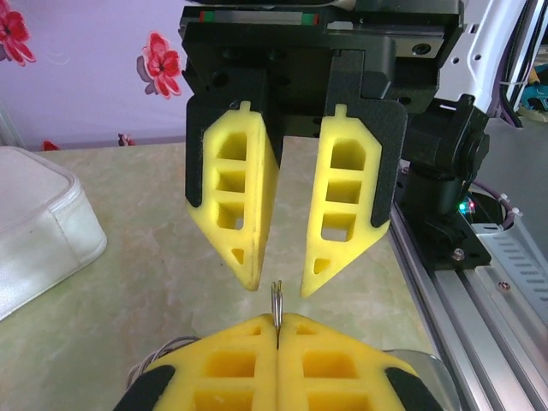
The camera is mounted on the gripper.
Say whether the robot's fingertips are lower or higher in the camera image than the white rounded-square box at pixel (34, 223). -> The robot's fingertips are lower in the camera image.
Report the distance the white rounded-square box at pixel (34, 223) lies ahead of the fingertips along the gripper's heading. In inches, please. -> Only counting the approach direction, the white rounded-square box at pixel (34, 223) is forward of the fingertip plane by 8.3 in.
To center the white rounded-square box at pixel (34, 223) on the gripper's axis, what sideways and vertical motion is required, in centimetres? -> The alignment correction needed for the white rounded-square box at pixel (34, 223) in the gripper's frame is 24.6 cm to the left and 10.8 cm down.
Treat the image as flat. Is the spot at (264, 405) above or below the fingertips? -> In the image, the spot at (264, 405) is below the fingertips.
